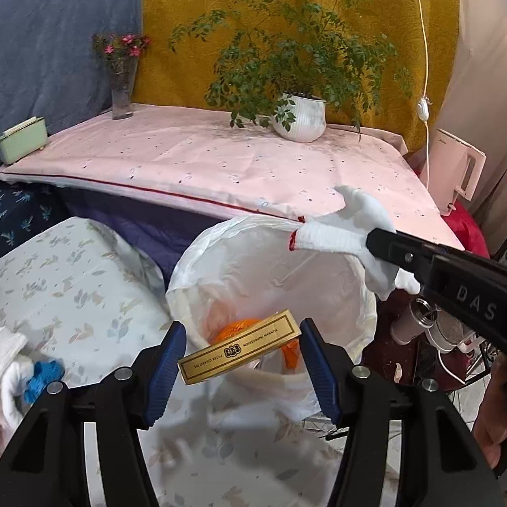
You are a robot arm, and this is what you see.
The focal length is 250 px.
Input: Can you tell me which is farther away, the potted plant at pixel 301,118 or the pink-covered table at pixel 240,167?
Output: The potted plant is the farther one.
